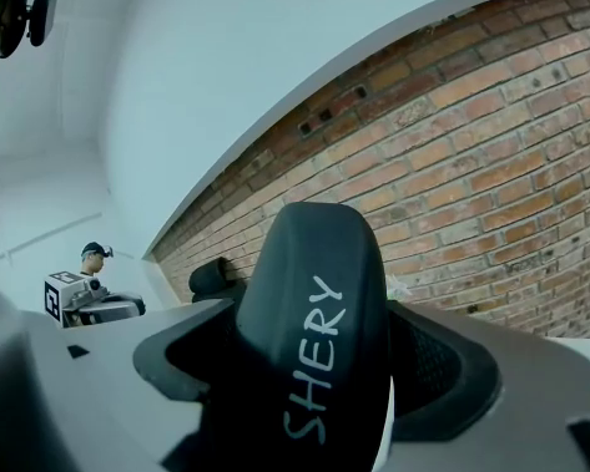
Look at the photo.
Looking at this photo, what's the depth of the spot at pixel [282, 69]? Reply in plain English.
The range from the camera to the spot at pixel [282, 69] is 34.7 cm.

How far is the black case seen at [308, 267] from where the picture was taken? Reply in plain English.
The depth of the black case seen at [308, 267] is 9.0 cm.

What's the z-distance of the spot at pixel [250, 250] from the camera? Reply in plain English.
The estimated depth of the spot at pixel [250, 250] from the camera is 91.0 cm.

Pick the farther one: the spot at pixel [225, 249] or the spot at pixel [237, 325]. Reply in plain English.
Of the two, the spot at pixel [225, 249] and the spot at pixel [237, 325], the farther is the spot at pixel [225, 249].

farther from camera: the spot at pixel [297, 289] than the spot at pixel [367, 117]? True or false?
False.

